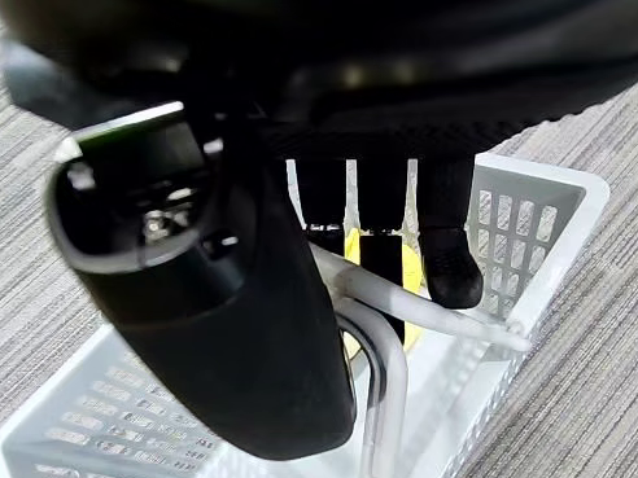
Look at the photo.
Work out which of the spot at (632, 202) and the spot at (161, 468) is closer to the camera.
The spot at (161, 468).
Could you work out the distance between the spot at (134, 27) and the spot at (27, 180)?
1.190 meters.
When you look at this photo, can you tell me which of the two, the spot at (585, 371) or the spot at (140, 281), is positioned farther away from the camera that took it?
The spot at (585, 371).
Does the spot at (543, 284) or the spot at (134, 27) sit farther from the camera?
The spot at (543, 284).
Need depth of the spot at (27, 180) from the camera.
1.023 meters.
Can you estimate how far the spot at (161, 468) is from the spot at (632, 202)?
0.774 meters.
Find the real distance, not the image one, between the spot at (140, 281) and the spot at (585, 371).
0.649 meters.
